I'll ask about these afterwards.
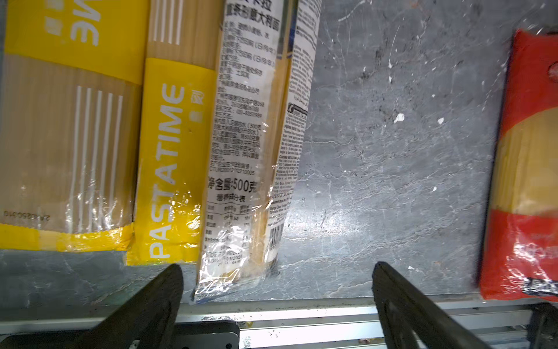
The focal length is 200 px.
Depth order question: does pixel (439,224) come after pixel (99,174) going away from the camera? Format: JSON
{"result": true}
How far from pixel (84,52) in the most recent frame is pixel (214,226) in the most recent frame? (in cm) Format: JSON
{"result_cm": 13.9}
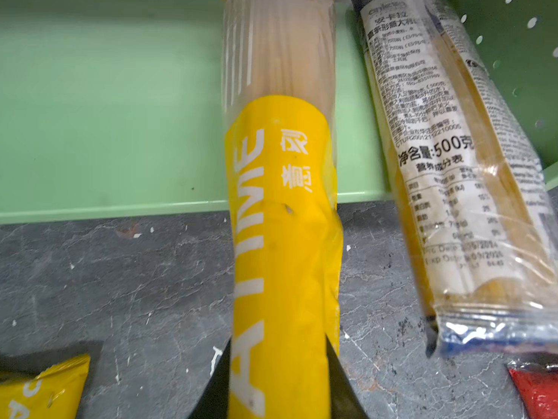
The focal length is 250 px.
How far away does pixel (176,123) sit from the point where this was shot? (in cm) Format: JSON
{"result_cm": 15.5}
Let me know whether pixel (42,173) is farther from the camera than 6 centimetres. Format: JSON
{"result": true}
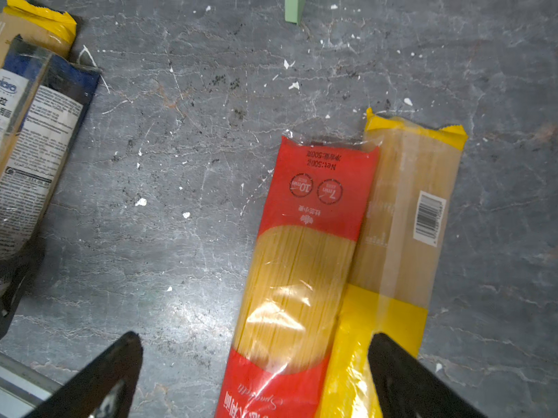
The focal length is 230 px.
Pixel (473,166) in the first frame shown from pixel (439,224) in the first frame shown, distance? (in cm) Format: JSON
{"result_cm": 7.6}
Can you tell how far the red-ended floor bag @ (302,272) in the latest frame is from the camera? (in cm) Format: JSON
{"result_cm": 19.6}
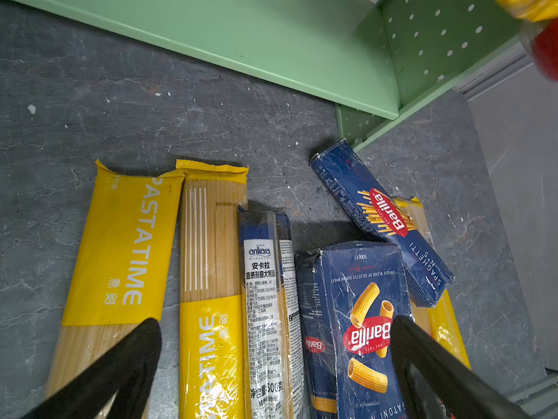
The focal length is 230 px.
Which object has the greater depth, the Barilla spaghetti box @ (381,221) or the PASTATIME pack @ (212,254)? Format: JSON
{"result": "Barilla spaghetti box"}
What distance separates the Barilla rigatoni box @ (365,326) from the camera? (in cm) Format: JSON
{"result_cm": 29.1}
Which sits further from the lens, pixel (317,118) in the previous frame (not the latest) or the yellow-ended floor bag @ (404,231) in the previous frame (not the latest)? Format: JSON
{"result": "pixel (317,118) in the previous frame (not the latest)"}
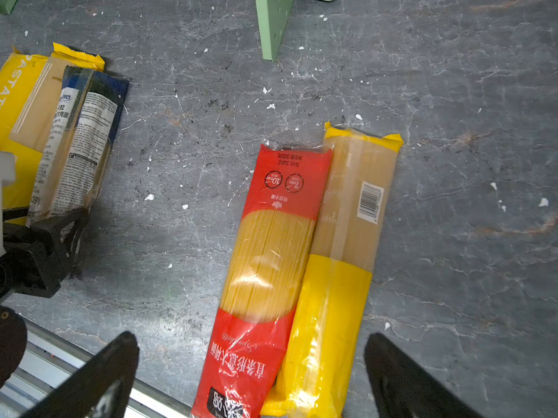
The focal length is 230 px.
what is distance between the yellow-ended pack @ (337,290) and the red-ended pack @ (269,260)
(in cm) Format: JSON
{"result_cm": 7.1}
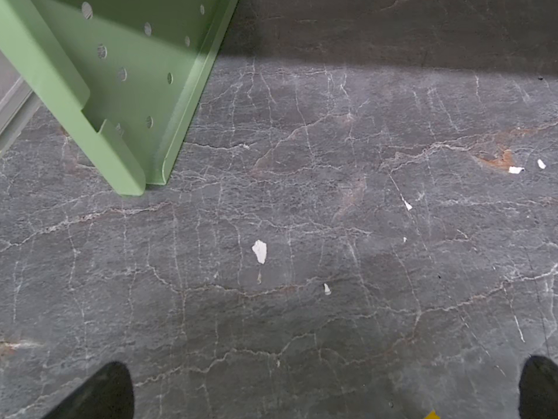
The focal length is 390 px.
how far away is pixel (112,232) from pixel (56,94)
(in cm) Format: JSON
{"result_cm": 7.1}
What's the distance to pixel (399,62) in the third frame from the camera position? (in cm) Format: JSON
{"result_cm": 24.5}
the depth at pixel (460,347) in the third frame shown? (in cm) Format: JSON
{"result_cm": 21.8}
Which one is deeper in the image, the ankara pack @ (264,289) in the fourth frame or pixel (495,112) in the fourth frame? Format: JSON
{"result": "pixel (495,112) in the fourth frame"}
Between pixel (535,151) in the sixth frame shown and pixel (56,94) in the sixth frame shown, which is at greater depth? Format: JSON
{"result": "pixel (535,151) in the sixth frame shown"}
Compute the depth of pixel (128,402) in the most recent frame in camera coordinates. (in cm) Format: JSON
{"result_cm": 10.7}
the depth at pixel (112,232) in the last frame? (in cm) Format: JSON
{"result_cm": 19.7}
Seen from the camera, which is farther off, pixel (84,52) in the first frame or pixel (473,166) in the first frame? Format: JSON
{"result": "pixel (473,166) in the first frame"}
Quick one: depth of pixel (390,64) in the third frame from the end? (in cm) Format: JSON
{"result_cm": 34.2}
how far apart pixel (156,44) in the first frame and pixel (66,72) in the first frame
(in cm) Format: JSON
{"result_cm": 6.0}
